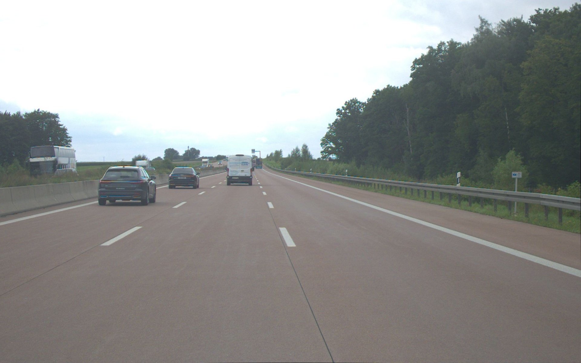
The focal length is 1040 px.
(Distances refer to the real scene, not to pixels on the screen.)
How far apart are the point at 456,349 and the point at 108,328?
322 cm

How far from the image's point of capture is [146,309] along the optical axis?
430 inches

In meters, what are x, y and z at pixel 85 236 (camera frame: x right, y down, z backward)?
(-4.30, 1.23, -21.90)

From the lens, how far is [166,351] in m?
8.55

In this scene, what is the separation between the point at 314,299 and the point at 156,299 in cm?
181

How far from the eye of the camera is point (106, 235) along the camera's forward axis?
22451 mm

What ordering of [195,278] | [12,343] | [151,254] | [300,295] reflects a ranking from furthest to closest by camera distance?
[151,254]
[195,278]
[300,295]
[12,343]

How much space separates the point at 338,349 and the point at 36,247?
11.1 metres

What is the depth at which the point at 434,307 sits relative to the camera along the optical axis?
11315 mm

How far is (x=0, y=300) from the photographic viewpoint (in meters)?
11.7

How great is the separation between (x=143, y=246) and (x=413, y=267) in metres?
5.88

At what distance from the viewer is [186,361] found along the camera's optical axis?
8.08 m

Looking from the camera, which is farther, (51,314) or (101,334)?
(51,314)

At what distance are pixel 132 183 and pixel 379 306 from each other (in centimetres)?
2581

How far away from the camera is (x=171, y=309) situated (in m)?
11.0

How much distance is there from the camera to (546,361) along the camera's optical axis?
823 cm

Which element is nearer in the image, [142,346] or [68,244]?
[142,346]

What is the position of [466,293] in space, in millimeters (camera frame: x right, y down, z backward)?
(2140, 1388, -12503)

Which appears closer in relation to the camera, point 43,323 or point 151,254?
point 43,323

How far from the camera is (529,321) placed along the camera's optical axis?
10.3 meters

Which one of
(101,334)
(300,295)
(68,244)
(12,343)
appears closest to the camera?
(12,343)

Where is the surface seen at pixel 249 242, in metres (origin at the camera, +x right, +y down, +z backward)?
(-0.76, 1.27, -20.39)

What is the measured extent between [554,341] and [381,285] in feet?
14.2
